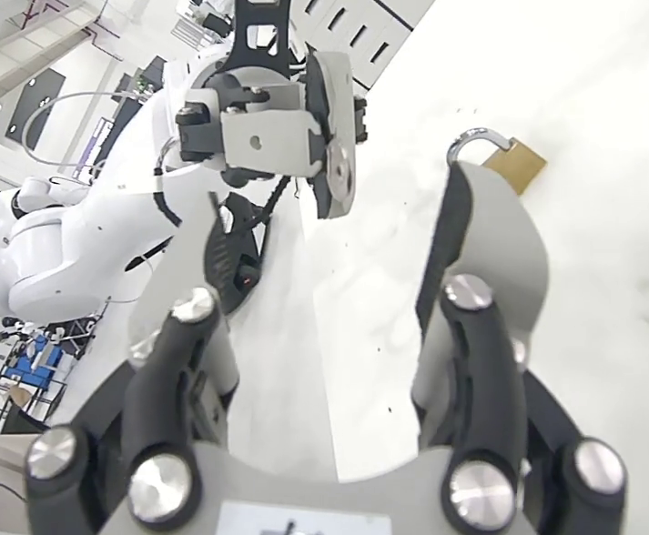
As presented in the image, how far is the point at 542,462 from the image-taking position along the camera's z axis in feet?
0.236

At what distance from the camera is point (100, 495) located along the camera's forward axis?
70 mm

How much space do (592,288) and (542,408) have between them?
0.541 ft

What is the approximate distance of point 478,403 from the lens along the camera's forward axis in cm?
7.0

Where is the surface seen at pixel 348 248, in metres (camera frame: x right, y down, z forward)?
(0.027, -0.021, 0.430)

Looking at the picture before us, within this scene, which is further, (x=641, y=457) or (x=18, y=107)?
(x=18, y=107)

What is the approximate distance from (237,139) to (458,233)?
9.1 centimetres

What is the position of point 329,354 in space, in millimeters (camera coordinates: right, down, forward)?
(7, 71, 394)

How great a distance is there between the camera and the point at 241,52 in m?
0.227

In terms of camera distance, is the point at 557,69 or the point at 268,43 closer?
the point at 268,43

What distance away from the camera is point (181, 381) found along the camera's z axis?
2.98 inches

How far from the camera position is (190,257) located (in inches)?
3.96

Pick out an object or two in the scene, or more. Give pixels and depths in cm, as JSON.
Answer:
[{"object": "lock", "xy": [514, 163], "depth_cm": 25.9}]

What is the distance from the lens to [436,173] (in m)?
0.348

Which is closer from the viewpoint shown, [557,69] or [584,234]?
[584,234]

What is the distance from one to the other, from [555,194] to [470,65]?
0.557 ft

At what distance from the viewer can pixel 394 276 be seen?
0.352m

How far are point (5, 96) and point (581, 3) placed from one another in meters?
5.573
